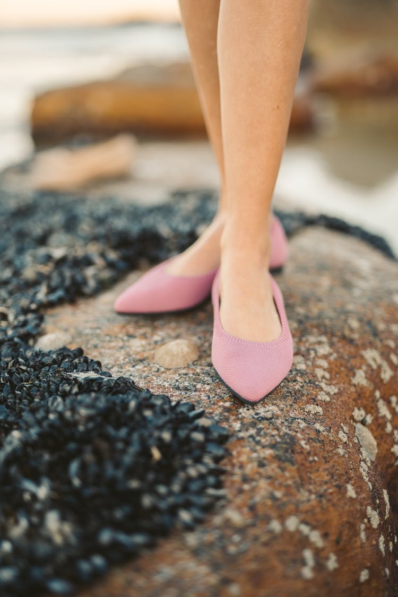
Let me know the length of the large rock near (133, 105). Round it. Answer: ~1.0 m
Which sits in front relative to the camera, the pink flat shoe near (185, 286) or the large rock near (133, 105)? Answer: The pink flat shoe
